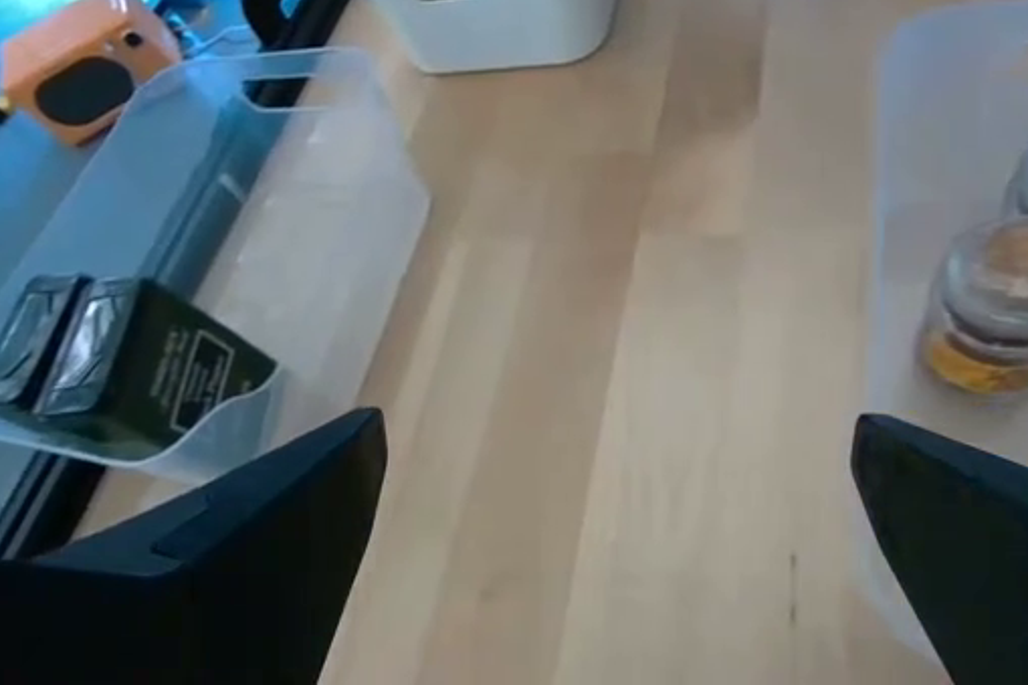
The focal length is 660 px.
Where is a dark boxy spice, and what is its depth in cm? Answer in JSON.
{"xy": [154, 362], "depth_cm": 24.5}
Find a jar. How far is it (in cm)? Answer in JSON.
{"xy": [1014, 287], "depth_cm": 17.8}
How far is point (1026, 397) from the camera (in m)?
0.22
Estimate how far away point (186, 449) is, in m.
0.22
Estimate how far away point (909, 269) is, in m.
0.26
